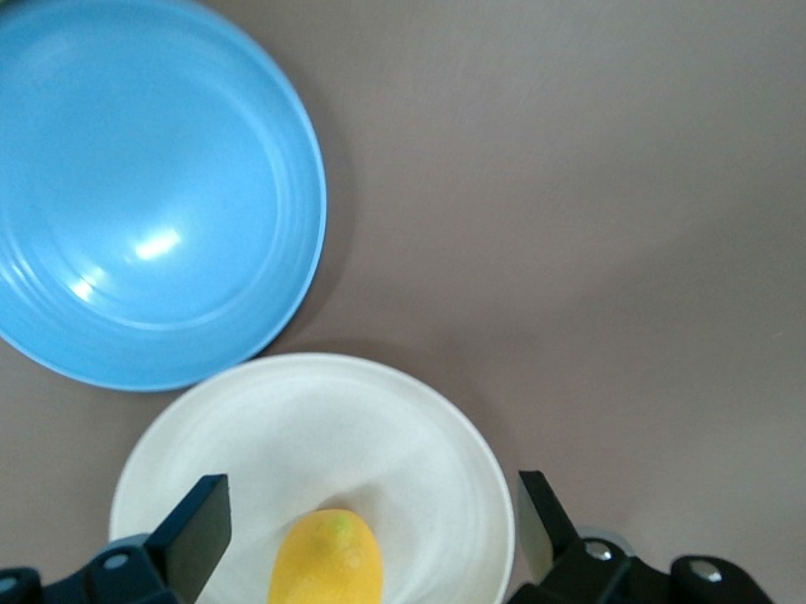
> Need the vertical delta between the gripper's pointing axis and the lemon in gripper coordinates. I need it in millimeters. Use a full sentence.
In the tool frame, the up-or-down offset from the tool line to the lemon is 78 mm down.
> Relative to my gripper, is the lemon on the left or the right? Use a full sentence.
Relative to my fingers, the lemon is on my left.
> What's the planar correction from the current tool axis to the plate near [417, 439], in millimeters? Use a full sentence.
It's 18 mm right and 31 mm down in the gripper's frame.
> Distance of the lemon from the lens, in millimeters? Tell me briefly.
The depth of the lemon is 243 mm.
